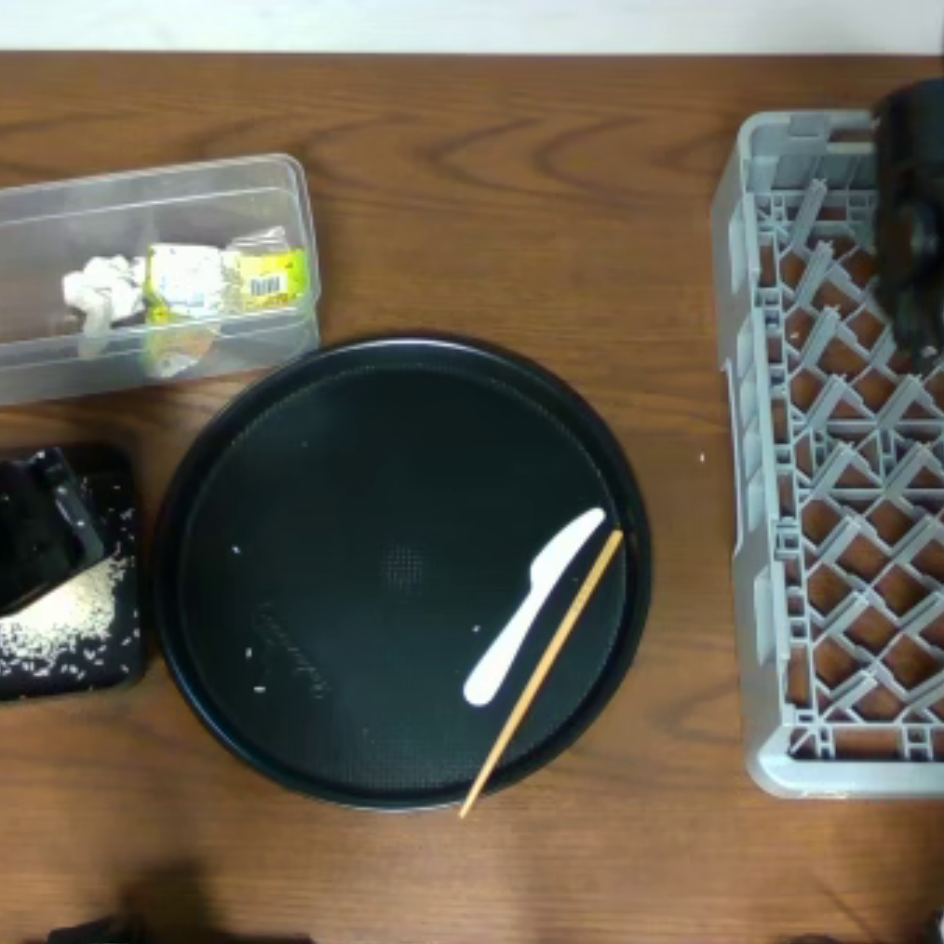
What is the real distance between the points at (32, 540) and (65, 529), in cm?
1.7
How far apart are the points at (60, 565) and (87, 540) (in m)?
0.02
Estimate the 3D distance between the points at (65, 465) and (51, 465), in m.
0.008
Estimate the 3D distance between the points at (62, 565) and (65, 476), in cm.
5.0
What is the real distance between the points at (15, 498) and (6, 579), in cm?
4.2
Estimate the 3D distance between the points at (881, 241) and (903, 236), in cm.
8.4
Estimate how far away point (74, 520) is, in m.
0.67
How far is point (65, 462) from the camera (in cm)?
67.7
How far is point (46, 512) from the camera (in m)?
0.65
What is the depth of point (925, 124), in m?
0.68
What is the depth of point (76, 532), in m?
0.67
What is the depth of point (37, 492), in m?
0.65
